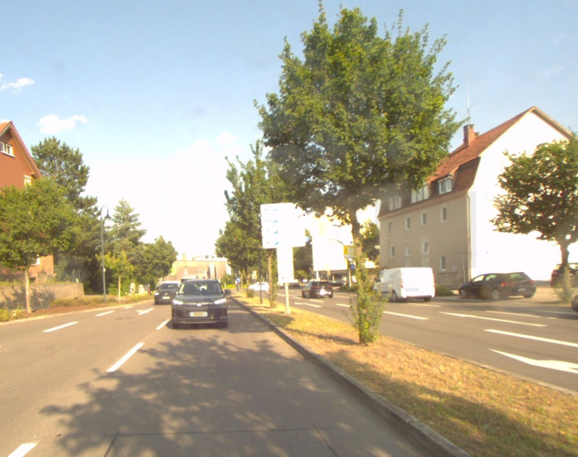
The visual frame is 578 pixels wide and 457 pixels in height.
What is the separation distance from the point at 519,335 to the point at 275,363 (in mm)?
6943

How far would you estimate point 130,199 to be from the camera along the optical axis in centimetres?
4503

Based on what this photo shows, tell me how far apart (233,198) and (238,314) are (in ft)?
20.2

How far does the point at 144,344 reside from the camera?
31.4 feet

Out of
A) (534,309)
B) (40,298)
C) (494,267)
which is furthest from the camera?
(494,267)

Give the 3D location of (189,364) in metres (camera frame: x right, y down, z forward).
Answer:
(-2.02, 2.71, 7.27)

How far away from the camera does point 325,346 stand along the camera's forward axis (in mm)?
8623

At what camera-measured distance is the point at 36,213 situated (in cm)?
1649

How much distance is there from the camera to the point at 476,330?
11981 mm

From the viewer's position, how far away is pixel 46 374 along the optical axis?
6126mm

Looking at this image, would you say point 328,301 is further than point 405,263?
No

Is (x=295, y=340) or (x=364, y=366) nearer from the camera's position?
(x=364, y=366)

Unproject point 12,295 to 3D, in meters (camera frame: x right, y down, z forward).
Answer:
(-18.94, 4.35, 22.84)

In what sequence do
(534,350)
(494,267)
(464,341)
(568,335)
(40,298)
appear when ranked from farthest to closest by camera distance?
(494,267) → (40,298) → (568,335) → (464,341) → (534,350)

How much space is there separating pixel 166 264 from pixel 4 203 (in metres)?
25.7

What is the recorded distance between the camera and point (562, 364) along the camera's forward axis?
768cm

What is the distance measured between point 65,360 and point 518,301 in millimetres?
21356

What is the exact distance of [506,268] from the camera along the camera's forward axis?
3036 centimetres

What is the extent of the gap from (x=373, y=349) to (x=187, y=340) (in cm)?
504

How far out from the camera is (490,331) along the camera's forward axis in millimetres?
11838

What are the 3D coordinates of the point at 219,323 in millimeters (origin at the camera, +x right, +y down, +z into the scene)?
(-2188, 2918, 11492)

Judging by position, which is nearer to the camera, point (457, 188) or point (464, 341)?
point (464, 341)

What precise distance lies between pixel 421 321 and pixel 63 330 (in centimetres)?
1262
